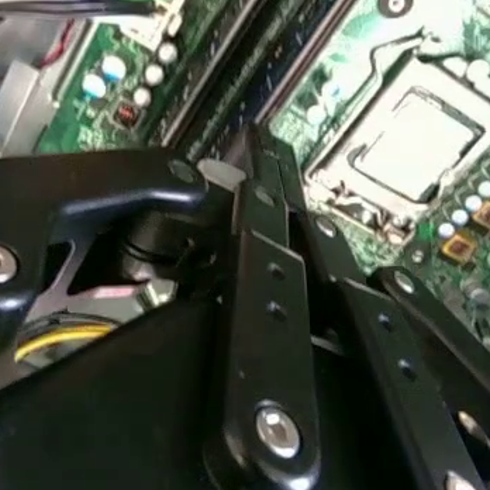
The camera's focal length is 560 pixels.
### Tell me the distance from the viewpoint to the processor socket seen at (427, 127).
~200 millimeters

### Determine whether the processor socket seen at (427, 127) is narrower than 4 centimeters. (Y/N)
N

